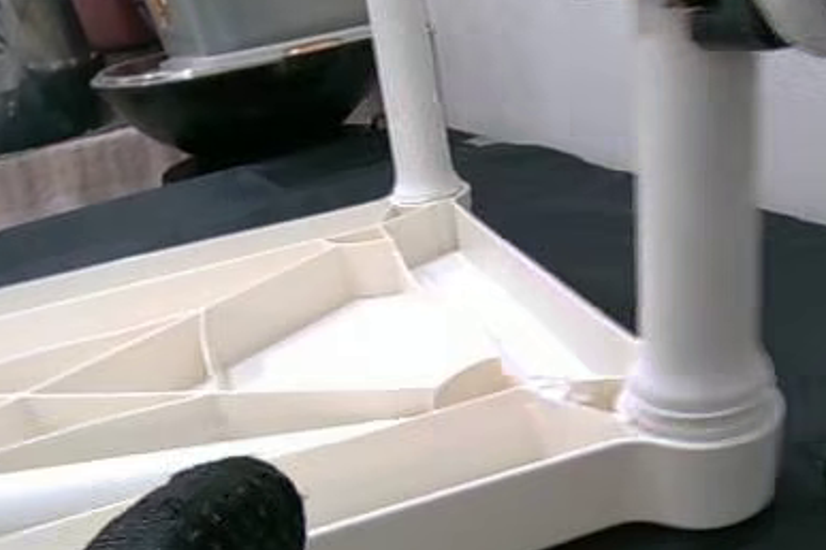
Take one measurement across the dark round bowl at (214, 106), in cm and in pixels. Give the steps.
True size: about 27.0 cm
Opposite edges: (118, 113), (363, 96)
Size in pixels = sqrt((363 - 118)^2 + (113 - 96)^2) = 246 px
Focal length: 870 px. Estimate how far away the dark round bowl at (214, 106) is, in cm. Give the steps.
Depth = focal length * true size / size in pixels = 870 * 27.0 / 246 = 95.5 cm
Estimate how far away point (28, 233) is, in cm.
78.9
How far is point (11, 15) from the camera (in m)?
1.036
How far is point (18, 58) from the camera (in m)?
1.053
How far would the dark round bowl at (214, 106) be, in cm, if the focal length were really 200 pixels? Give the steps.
Depth = focal length * true size / size in pixels = 200 * 27.0 / 246 = 22.0 cm
